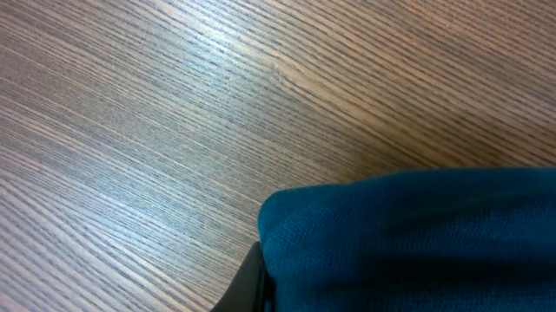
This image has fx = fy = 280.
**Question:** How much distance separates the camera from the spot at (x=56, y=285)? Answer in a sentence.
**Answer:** The spot at (x=56, y=285) lies at roughly 17.1 cm from the camera.

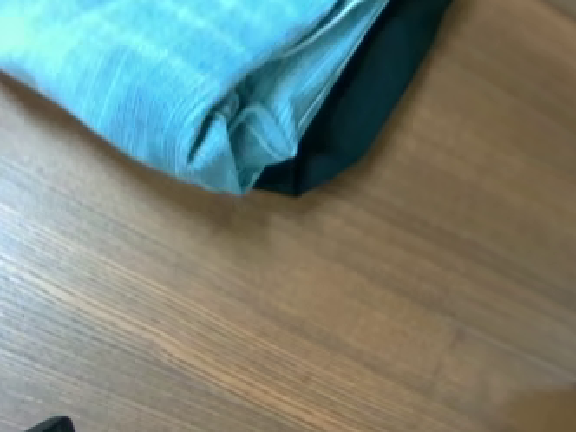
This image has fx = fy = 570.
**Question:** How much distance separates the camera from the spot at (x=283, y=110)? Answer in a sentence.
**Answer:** The spot at (x=283, y=110) lies at roughly 30.1 cm from the camera.

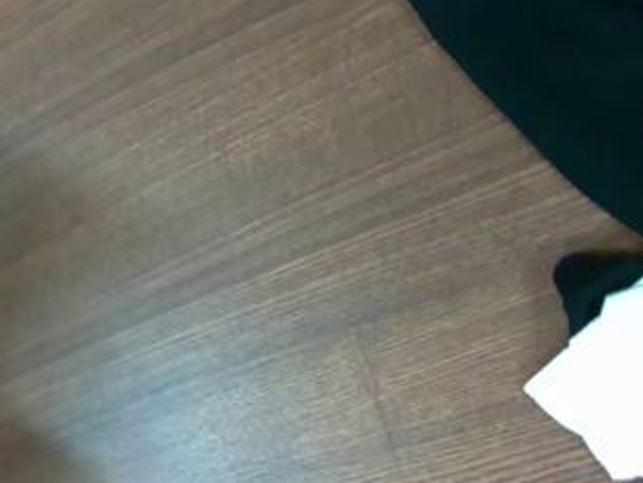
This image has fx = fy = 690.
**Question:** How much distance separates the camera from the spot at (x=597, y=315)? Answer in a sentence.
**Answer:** The spot at (x=597, y=315) lies at roughly 27.9 cm from the camera.

